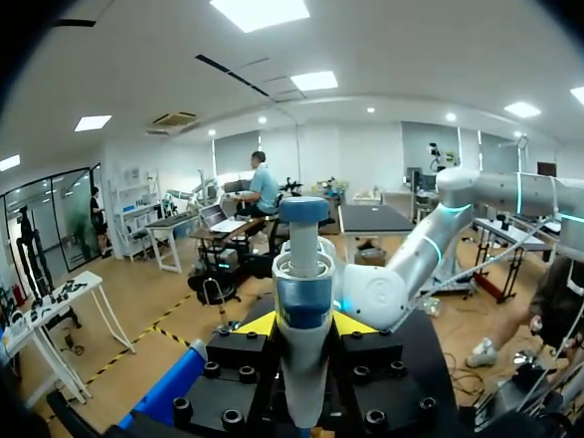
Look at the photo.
Comparing the spot at (x=440, y=324) with the spot at (x=391, y=126), the nearer to the camera is the spot at (x=440, y=324).
The distance from the camera to the spot at (x=122, y=258) is 3.49m.
The spot at (x=428, y=304) lies at roughly 1.60m from the camera.
The spot at (x=447, y=131) appears at a camera distance of 3.98m.
